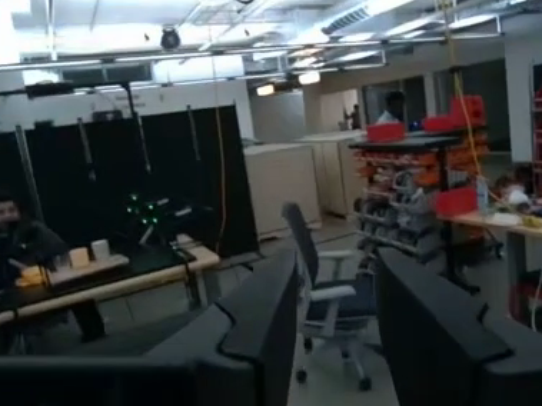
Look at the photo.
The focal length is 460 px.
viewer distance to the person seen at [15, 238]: 2.62m
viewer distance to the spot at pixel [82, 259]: 2.62m
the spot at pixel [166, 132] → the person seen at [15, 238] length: 1.27m
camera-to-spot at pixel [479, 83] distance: 4.37m
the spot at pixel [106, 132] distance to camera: 3.19m
